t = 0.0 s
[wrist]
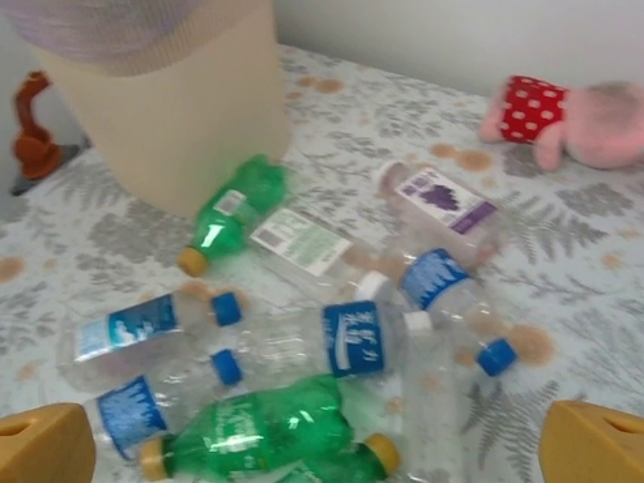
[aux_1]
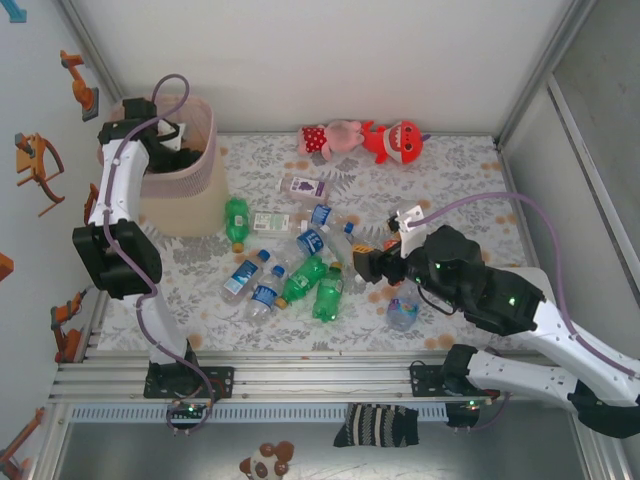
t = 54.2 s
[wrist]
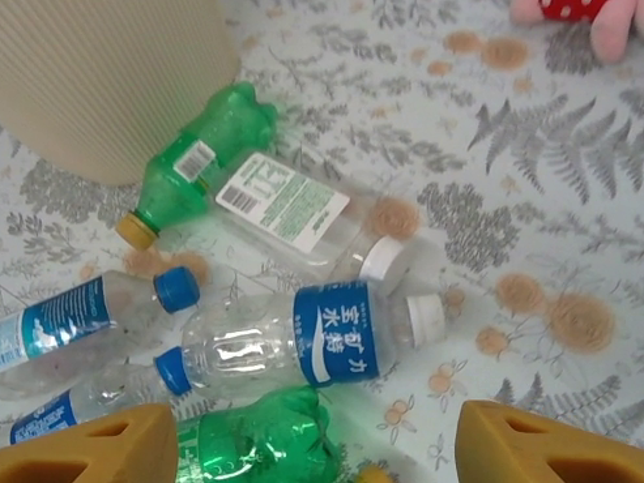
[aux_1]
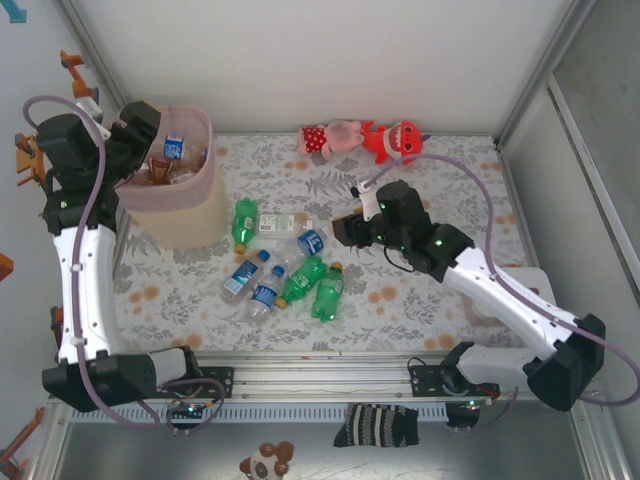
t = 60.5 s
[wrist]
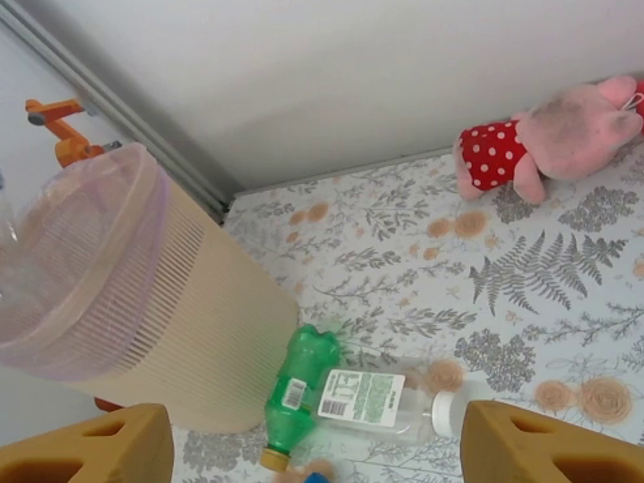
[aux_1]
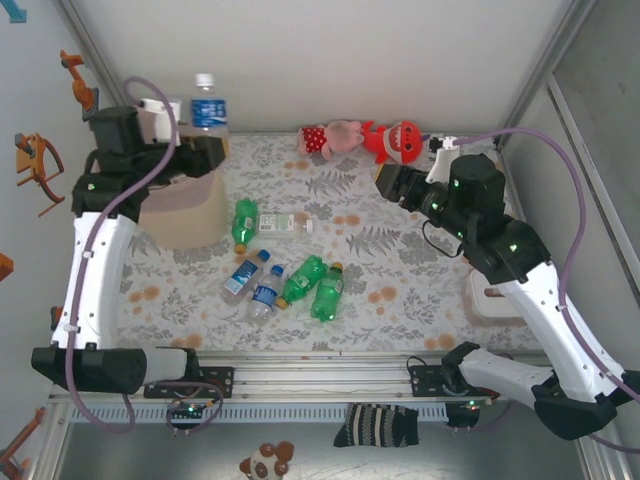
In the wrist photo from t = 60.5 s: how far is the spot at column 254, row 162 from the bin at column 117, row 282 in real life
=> Straight line: 55.2 centimeters.
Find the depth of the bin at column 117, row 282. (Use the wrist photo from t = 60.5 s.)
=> 45.5 centimeters from the camera.
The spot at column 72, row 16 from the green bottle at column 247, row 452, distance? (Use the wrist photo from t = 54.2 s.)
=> Roughly 29.2 centimeters.
